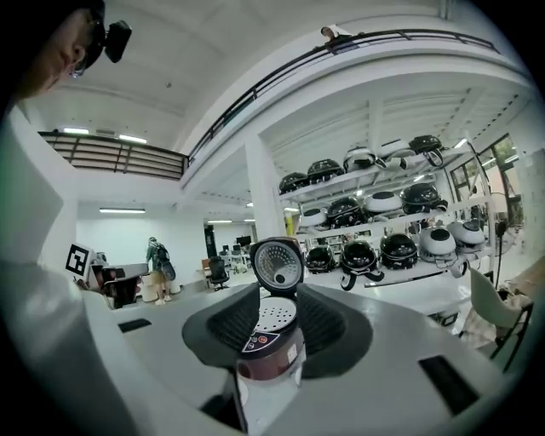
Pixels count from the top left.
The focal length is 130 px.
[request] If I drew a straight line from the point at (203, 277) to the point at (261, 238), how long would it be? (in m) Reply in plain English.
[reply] It comes to 3.97 m.
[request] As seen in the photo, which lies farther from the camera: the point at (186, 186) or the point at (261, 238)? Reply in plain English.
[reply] That would be the point at (186, 186).
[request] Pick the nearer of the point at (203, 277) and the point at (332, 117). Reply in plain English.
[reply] The point at (332, 117), by the look of it.
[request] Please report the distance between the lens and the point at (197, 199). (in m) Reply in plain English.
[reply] Close to 3.08 m.
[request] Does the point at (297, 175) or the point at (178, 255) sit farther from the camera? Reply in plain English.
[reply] The point at (178, 255), I'd say.
